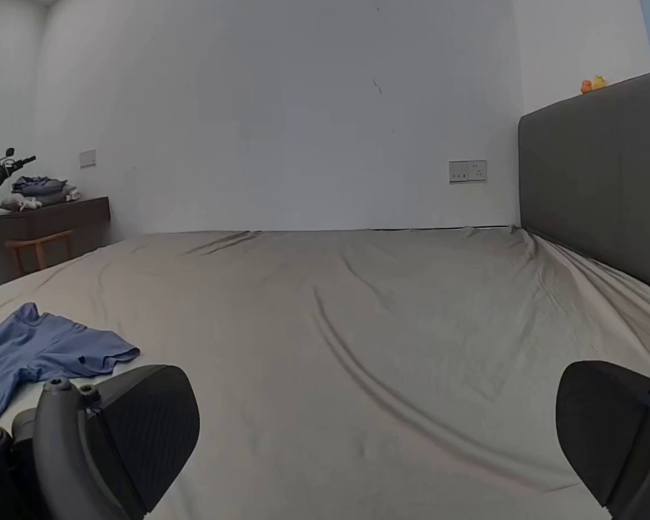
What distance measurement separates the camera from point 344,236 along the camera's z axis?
1.349 meters

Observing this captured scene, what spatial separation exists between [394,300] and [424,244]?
19.79 inches

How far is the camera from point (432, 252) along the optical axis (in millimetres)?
1020

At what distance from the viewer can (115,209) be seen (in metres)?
1.681

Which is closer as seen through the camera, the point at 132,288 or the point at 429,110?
the point at 132,288

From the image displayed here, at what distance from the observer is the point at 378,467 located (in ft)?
0.957

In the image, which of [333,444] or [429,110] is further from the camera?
[429,110]

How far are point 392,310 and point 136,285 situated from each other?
29.36 inches

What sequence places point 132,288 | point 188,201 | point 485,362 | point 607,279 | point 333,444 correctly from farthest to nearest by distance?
1. point 188,201
2. point 132,288
3. point 607,279
4. point 485,362
5. point 333,444

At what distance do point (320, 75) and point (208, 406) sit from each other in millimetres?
1350

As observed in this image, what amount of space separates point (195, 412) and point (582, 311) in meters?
0.673

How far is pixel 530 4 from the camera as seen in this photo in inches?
33.23

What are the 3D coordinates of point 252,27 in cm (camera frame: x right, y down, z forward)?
(-39.6, -108.9, 126.2)

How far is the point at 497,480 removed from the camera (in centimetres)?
23.9

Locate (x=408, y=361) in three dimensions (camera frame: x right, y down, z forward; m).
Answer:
(0.123, 0.158, 0.469)

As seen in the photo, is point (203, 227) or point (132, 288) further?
point (203, 227)

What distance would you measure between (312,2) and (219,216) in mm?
1133

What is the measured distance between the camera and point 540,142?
953mm

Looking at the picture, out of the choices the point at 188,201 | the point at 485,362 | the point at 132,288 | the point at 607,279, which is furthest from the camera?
the point at 188,201

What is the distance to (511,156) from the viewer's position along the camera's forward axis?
122.0cm

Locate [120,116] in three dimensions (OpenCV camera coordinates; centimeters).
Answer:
(-121.8, -75.9, 151.3)

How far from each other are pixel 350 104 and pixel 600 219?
1088 mm

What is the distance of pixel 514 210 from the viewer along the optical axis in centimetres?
128.4
